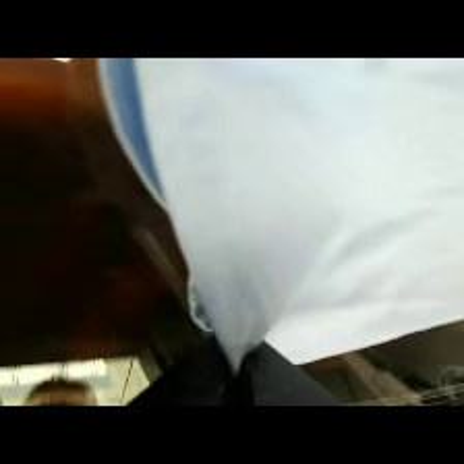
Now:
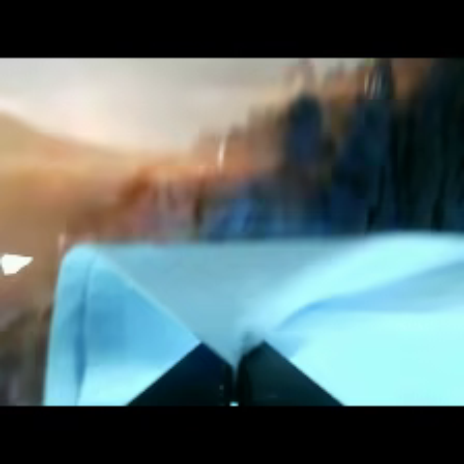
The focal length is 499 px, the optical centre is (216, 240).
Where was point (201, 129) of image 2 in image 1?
out of view
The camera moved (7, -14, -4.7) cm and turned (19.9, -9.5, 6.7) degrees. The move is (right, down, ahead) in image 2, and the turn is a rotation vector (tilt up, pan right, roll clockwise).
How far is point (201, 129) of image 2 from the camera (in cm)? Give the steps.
In image 1: out of view, so can't triangulate
Depth: about 25.9 cm
